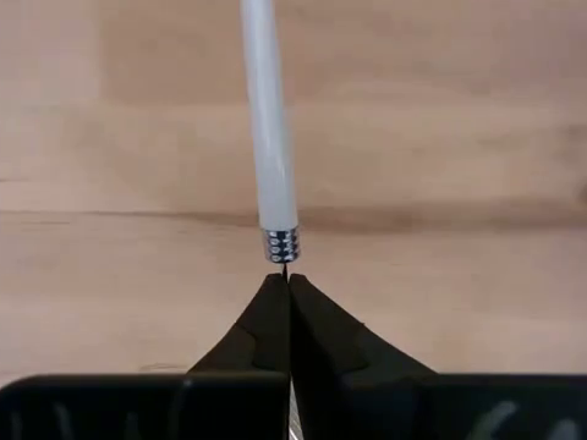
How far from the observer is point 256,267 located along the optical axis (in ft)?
0.585

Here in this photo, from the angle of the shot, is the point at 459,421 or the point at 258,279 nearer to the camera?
the point at 459,421

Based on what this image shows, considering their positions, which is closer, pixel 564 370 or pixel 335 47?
pixel 335 47

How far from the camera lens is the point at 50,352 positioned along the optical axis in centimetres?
18.7

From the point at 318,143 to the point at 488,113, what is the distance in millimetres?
68

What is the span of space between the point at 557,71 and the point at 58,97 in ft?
0.667

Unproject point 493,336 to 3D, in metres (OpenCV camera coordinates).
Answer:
(0.088, 0.052, 0.185)

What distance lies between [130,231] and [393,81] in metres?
0.130

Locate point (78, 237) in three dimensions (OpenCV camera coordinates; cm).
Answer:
(-10.0, 0.8, 17.5)

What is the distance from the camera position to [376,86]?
16.4cm

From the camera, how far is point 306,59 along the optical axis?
0.161 metres

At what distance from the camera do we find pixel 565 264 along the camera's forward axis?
0.179m

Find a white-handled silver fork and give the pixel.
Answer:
(270, 122)

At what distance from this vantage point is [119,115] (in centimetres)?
16.5

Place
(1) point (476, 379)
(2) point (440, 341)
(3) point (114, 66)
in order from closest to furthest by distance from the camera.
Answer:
(1) point (476, 379)
(3) point (114, 66)
(2) point (440, 341)

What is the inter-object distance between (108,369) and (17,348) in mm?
48

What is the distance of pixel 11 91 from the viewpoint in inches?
6.37

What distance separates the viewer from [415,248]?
0.177 meters
